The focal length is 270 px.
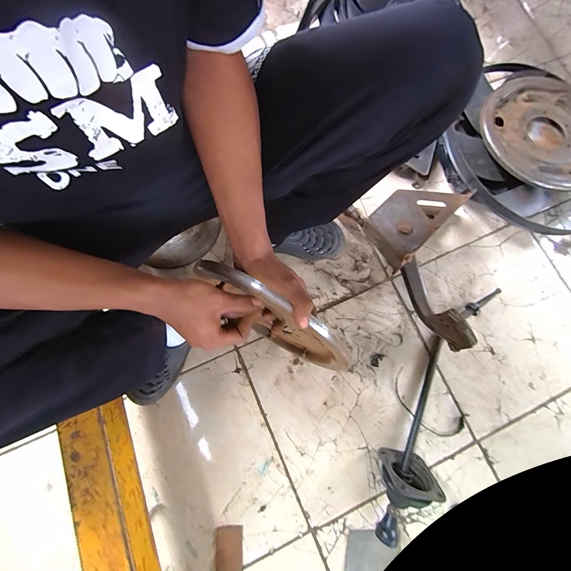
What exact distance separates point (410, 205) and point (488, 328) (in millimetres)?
336

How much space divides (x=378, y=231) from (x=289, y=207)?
25.6 cm

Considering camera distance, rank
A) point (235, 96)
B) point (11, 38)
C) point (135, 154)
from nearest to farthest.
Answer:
point (11, 38) < point (135, 154) < point (235, 96)

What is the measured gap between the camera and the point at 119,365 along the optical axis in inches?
17.08

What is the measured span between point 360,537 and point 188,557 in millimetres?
340

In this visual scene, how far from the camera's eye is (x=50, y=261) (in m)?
0.28

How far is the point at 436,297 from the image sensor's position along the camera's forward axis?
0.65 meters

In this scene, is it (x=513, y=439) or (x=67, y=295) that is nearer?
(x=67, y=295)

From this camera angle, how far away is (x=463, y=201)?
60.5cm

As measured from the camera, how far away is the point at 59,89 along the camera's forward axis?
7.51 inches

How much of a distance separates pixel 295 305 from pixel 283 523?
0.51 metres

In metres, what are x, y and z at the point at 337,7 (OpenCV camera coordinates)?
(0.124, -0.653, 0.635)

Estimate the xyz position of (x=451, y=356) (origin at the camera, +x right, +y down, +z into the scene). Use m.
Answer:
(0.375, 0.161, 0.611)

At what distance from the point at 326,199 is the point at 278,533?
0.65m

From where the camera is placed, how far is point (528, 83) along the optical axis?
0.62 metres

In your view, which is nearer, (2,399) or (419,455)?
(2,399)

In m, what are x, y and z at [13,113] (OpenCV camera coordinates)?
(-0.193, -0.122, 0.191)

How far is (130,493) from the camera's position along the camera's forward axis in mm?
436

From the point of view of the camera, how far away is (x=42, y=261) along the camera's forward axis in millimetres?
271

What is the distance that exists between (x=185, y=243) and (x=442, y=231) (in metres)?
0.62

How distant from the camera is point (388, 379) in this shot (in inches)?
23.75

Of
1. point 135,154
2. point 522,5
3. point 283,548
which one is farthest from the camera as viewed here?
point 522,5

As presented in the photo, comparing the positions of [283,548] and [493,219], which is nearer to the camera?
[283,548]
